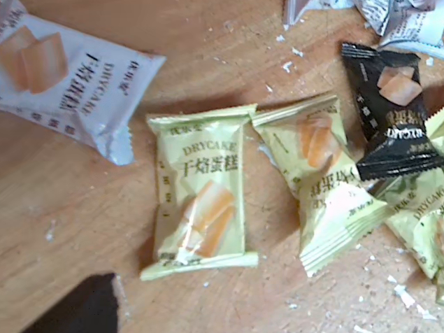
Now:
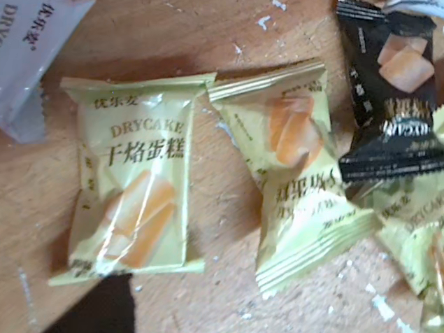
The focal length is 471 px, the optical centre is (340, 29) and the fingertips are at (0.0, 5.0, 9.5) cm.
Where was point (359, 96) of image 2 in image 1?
[366, 116]
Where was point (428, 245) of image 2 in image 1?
[434, 232]
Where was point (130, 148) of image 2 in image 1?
[199, 163]
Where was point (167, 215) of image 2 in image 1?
[228, 215]
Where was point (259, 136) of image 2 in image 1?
[293, 148]
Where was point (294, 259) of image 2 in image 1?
[328, 243]
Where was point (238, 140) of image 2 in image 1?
[276, 156]
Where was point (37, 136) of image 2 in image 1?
[128, 161]
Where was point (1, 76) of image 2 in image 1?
[104, 115]
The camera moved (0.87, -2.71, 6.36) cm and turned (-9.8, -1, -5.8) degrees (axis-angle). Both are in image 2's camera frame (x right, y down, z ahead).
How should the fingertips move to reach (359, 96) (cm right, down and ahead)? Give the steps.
In image 1: (366, 116)
Lens distortion: small
Corrected for the turn = (366, 116) rotated by (9.8, 1, 5.8) degrees = (369, 37)
Parallax in y = 37 − 96 = -59 px
Pixels from centre = 37 − 29 = 8 px
Depth = (focal length × move down − pixels from centre × move ahead) ÷ parallax = (471 × (-2.71) − 8 × 6.36) ÷ (-59) = (-1276.41 − 50.88) ÷ (-59) = -1327.29 ÷ (-59) = 22.5 cm
Right of the camera ≈ 0.9 cm
Down from the camera ≈ 3.0 cm
From the fingertips = (right, down, depth) − fingertips = (0.9, 3.0, 22.5) − (0.0, 5.0, 9.5) = (0.9, -2.0, 13.0) cm
Between the fingers? no
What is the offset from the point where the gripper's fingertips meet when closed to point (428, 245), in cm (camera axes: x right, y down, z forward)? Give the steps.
In image 1: (434, 232)
Lens distortion: small
Corrected for the turn = (434, 232) rotated by (9.8, 1, 5.8) degrees = (421, 151)
Parallax in y = 151 − 245 = -94 px
Pixels from centre = 151 − 29 = 122 px
Depth = (focal length × move down − pixels from centre × move ahead) ÷ parallax = (471 × (-2.71) − 122 × 6.36) ÷ (-94) = (-1276.41 − 775.92) ÷ (-94) = -2052.33 ÷ (-94) = 21.8 cm
Right of the camera ≈ 4.1 cm
Down from the camera ≈ 9.4 cm
From the fingertips = (right, down, depth) − fingertips = (4.1, 9.4, 21.8) − (0.0, 5.0, 9.5) = (4.1, 4.4, 12.3) cm
Between the fingers? no
